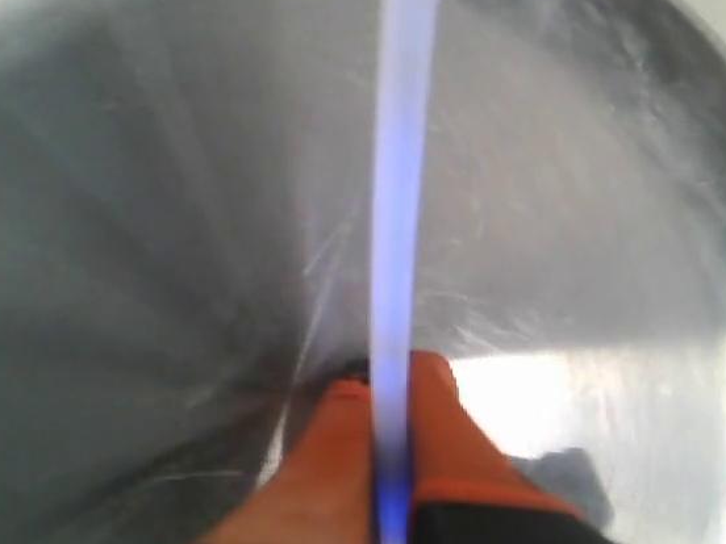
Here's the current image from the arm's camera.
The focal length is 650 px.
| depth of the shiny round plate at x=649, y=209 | 15.2 cm |
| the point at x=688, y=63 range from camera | 14.8 cm |
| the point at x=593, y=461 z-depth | 14.6 cm |
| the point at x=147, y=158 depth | 14.1 cm |
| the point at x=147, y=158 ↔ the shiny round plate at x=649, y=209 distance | 11.5 cm |
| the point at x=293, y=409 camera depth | 13.9 cm |
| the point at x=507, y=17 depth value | 14.8 cm |
